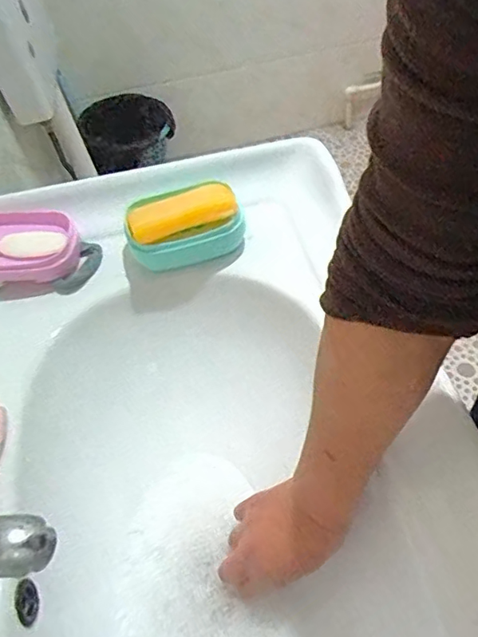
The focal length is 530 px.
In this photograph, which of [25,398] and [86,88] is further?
[86,88]

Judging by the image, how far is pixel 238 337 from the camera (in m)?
0.57

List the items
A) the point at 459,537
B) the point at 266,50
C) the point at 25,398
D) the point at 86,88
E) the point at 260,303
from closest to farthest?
the point at 459,537, the point at 25,398, the point at 260,303, the point at 86,88, the point at 266,50

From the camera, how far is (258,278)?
0.57 m

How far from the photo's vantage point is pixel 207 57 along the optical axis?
1761mm

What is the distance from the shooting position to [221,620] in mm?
453

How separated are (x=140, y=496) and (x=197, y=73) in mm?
1620

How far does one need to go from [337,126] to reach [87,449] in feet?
5.41

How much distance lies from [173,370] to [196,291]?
0.09 meters

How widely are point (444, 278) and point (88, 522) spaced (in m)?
0.40

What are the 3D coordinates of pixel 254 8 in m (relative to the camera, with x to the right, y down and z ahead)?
(0.053, -1.010, 1.693)

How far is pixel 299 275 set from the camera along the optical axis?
22.79 inches

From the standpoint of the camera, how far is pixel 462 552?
0.37 m

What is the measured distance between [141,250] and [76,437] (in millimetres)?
190

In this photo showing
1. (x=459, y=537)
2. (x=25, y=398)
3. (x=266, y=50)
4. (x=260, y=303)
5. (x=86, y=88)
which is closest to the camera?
(x=459, y=537)

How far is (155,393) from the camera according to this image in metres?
0.56

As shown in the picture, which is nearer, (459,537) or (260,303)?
(459,537)

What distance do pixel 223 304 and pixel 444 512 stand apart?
11.54 inches

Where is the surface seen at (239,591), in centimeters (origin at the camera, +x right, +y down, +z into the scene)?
(0.1, 22.9, 46.2)

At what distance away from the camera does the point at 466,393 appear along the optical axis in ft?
1.27

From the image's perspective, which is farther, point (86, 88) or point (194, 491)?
point (86, 88)

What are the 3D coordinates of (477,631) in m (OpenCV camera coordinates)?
(0.156, 0.204, 0.349)

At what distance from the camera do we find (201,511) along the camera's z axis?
52.7 centimetres
